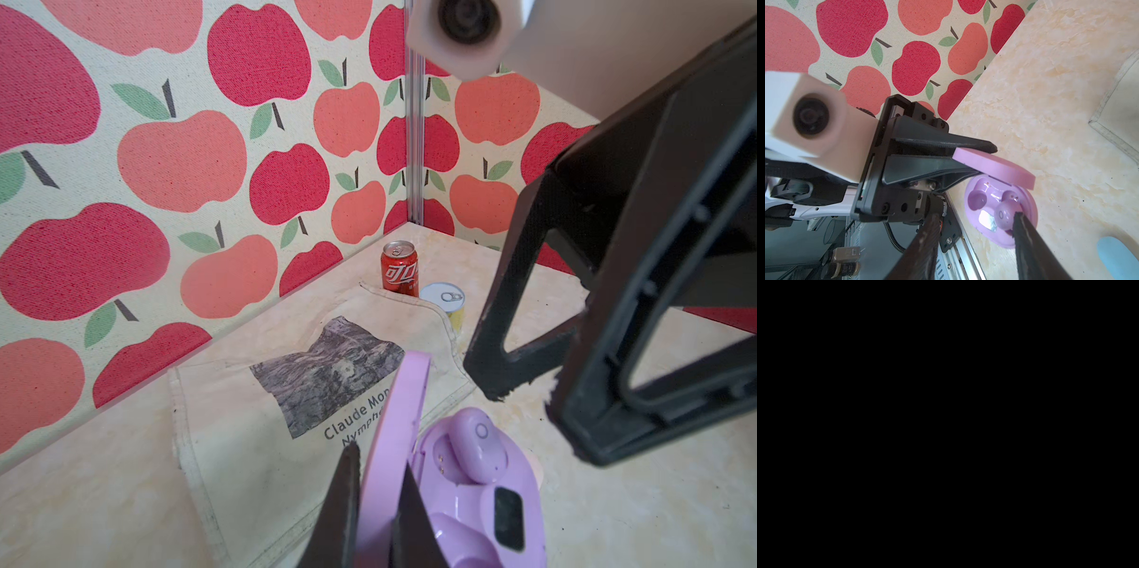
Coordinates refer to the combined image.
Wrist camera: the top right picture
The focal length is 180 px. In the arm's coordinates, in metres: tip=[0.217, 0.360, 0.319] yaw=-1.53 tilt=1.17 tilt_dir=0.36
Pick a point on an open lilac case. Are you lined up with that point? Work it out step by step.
Open lilac case: pixel (973, 210)
Where the gripper would land, going straight down: (998, 228)
Error right in the picture ≈ -0.021 m
Error up in the picture ≈ 0.012 m
Picture right, in the arm's axes = (cos(yaw), sin(yaw)) = (cos(-1.53), sin(-1.53)) = (0.041, -0.999)
Picture up, in the arm's axes = (-sin(yaw), cos(yaw)) = (0.999, 0.041)
Move = error right × picture right + error up × picture up = -0.021 × (0.041, -0.999) + 0.012 × (0.999, 0.041) = (0.011, 0.021) m
New position = tip + move = (0.217, 0.360) + (0.011, 0.021) = (0.228, 0.381) m
Length of the move = √(0.011² + 0.021²) = 0.024 m
Lined up (within 0.02 m)? 0.024 ≥ 0.02, so no
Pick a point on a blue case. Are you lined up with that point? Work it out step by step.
Blue case: pixel (1120, 260)
Where the gripper would land, going straight down: (998, 228)
Error right in the picture ≈ 0.045 m
Error up in the picture ≈ -0.019 m
Picture right, in the arm's axes = (cos(yaw), sin(yaw)) = (cos(-1.53), sin(-1.53)) = (0.041, -0.999)
Picture up, in the arm's axes = (-sin(yaw), cos(yaw)) = (0.999, 0.041)
Move = error right × picture right + error up × picture up = 0.045 × (0.041, -0.999) + (-0.019) × (0.999, 0.041) = (-0.017, -0.046) m
New position = tip + move = (0.217, 0.360) + (-0.017, -0.046) = (0.200, 0.314) m
Length of the move = √((-0.017)² + (-0.046)²) = 0.049 m
Lined up (within 0.02 m)? 0.049 ≥ 0.02, so no
